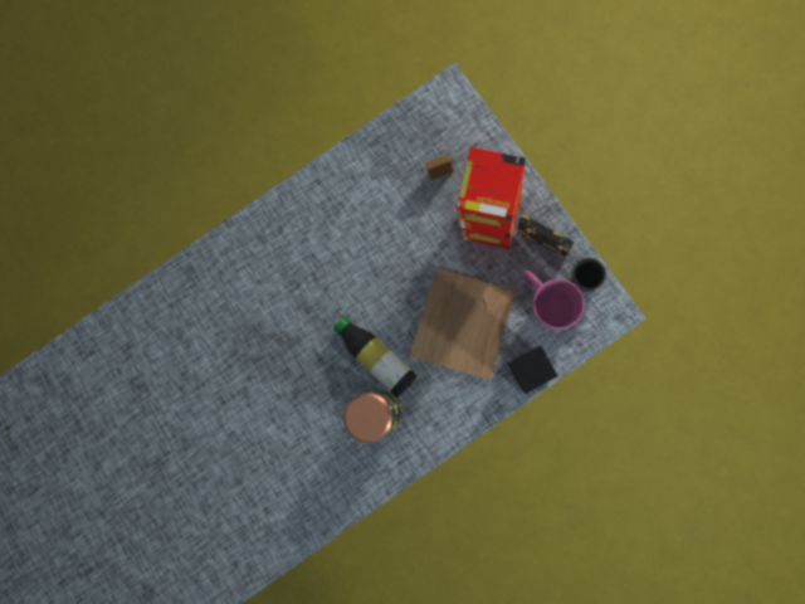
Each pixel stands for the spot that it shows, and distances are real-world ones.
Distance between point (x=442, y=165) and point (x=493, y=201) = 211 mm
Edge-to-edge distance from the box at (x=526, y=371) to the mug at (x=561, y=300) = 34 mm
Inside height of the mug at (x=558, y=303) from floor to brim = 75 mm
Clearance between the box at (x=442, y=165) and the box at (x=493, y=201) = 52 mm
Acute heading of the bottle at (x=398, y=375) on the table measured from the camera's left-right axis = 43 deg
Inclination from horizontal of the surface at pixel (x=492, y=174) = 0 deg
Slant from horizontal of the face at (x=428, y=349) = 0 deg
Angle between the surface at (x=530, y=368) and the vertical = 90 deg
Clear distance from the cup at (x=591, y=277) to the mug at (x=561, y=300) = 8 mm
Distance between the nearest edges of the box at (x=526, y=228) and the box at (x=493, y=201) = 7 mm
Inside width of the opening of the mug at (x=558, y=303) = 75 mm
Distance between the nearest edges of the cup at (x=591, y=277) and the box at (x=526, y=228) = 22 mm
